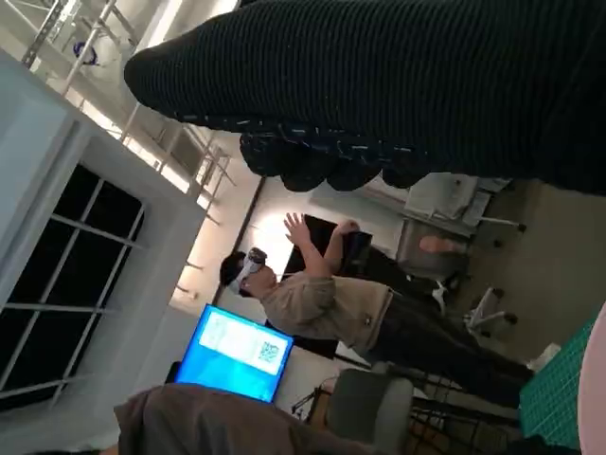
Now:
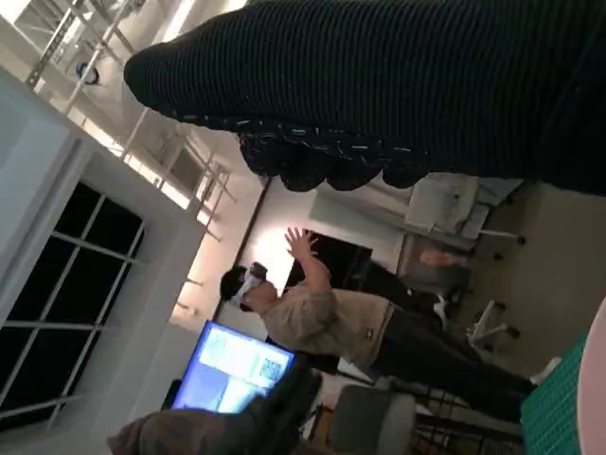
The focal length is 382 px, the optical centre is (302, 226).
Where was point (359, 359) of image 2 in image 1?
[357, 344]
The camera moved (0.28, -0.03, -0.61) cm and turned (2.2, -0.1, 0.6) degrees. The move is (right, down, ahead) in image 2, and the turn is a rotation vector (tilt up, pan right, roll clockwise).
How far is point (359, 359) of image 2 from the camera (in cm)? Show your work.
In image 1: (357, 344)
Lens distortion: small
Without the rotation = (357, 344) rotated by (-2.2, 0.1, -0.6) degrees = (360, 360)
Parallax in x = 360 - 359 = 1 px, too small to triangulate
Depth ≈ 134.5 cm
